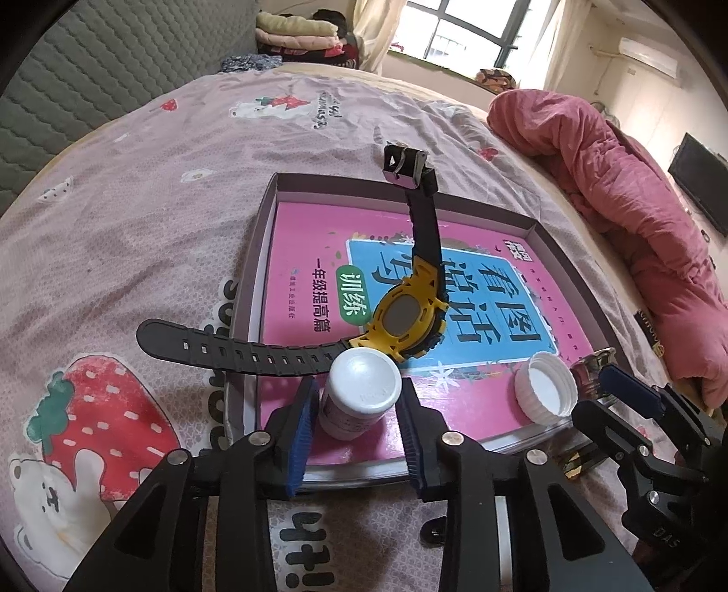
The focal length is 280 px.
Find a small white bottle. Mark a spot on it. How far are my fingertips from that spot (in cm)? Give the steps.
Where the fingertips would meet: at (358, 385), depth ~ 13.1 cm
Small white bottle: at (362, 396), depth ~ 9.4 cm
Forward = object depth - fingertip depth = 9.4 - 13.1 = -3.7 cm
Right of the fingertips ~ 0.1 cm
Down from the fingertips ~ -0.6 cm
Straight-line distance = sqrt(forward**2 + right**2 + down**2) = sqrt((-3.7)**2 + 0.1**2 + (-0.6)**2) = 3.7 cm
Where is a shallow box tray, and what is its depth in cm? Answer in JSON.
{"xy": [266, 218], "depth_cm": 18.9}
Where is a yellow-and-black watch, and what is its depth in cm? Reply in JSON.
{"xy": [405, 318], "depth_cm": 14.6}
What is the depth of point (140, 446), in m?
0.093
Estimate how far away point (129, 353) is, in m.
0.120
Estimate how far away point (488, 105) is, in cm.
210.1
